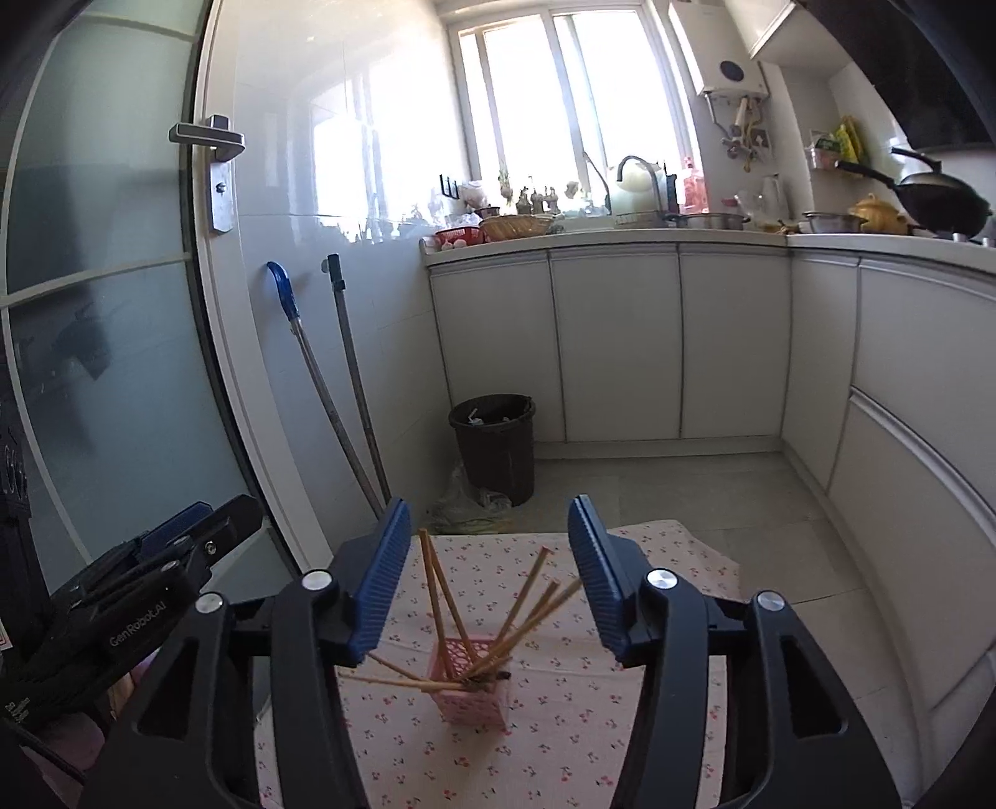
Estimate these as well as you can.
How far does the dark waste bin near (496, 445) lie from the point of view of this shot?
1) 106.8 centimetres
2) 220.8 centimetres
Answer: 1
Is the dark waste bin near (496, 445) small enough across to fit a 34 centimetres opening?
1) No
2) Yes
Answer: 2
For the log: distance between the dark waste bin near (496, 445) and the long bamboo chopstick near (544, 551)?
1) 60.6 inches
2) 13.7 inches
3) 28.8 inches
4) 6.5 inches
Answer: 3
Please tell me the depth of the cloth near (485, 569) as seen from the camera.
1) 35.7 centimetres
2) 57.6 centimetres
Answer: 2
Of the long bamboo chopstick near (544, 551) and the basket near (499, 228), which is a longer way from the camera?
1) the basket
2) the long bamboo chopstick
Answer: 1
